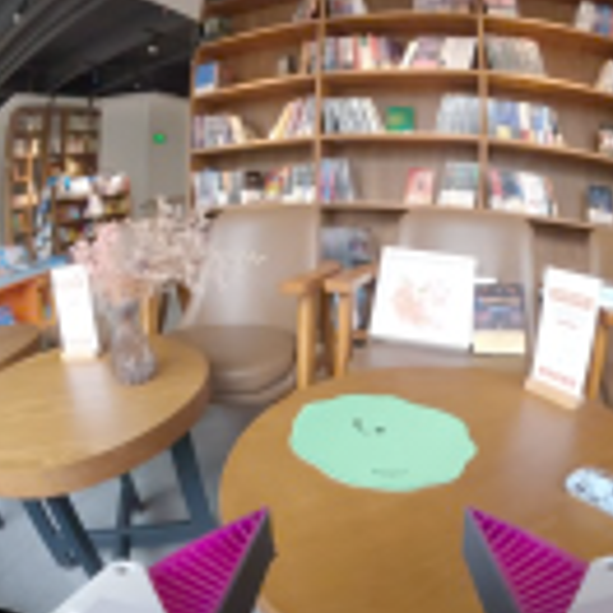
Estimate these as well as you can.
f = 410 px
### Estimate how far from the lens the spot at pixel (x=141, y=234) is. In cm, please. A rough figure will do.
65

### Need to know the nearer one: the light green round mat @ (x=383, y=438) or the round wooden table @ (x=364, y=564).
round wooden table

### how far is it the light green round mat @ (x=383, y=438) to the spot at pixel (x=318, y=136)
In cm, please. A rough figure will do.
194

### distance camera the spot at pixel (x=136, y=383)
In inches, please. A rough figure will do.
28

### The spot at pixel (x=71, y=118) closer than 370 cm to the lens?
No

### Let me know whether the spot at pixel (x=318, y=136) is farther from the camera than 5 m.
No

